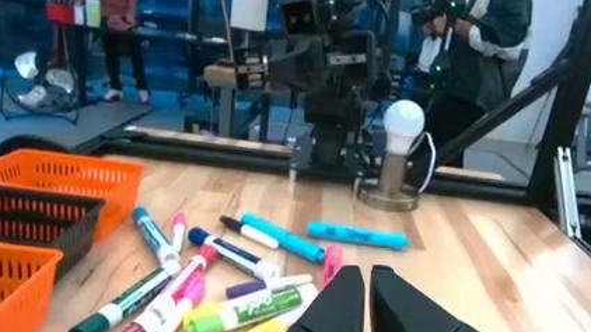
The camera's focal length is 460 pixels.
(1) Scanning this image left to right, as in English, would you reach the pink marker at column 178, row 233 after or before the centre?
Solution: before
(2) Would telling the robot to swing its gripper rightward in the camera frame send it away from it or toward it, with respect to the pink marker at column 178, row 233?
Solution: away from it
